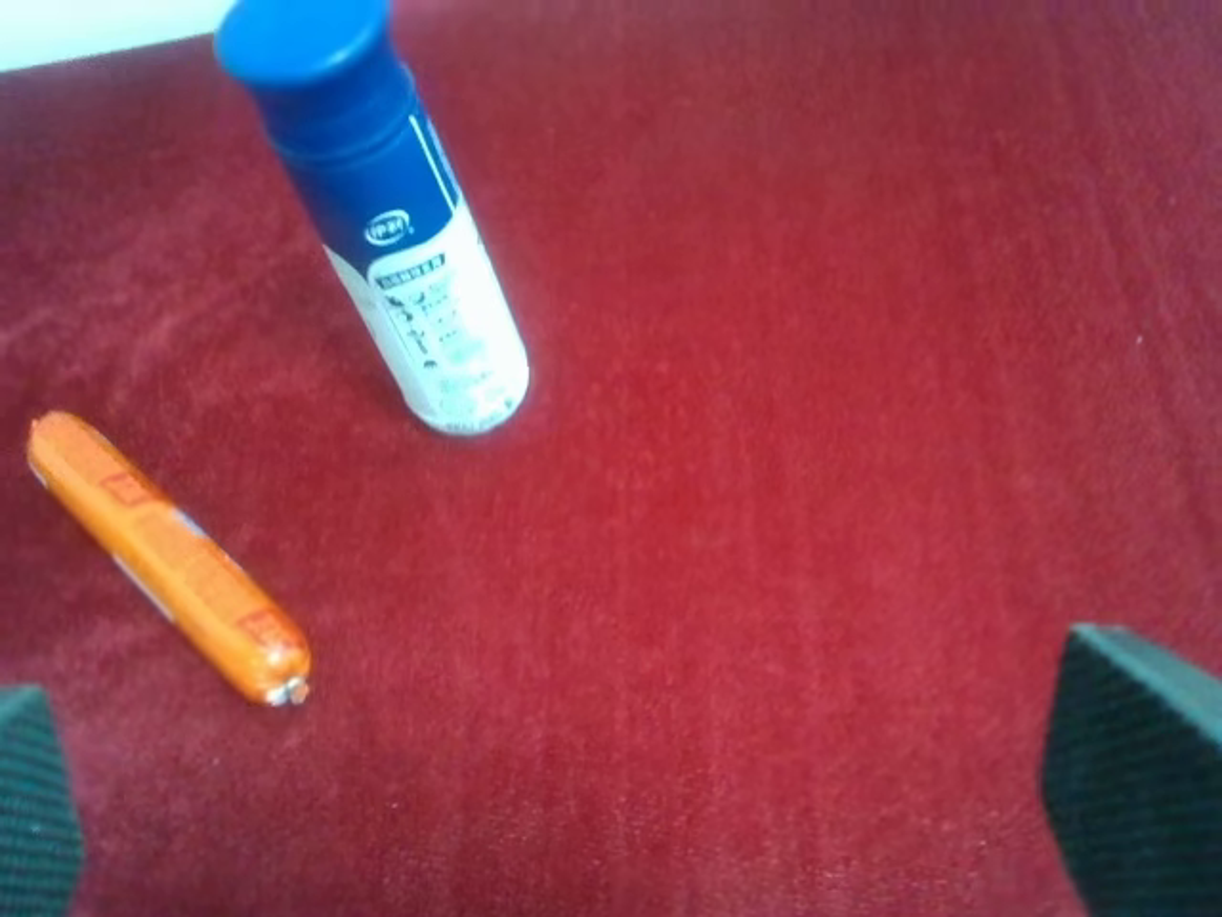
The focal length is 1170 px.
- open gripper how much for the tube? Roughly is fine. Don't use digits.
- twenty-nine millimetres
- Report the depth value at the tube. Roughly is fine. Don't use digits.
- four hundred twenty-five millimetres
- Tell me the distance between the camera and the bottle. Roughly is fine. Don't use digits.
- three hundred seventy-one millimetres
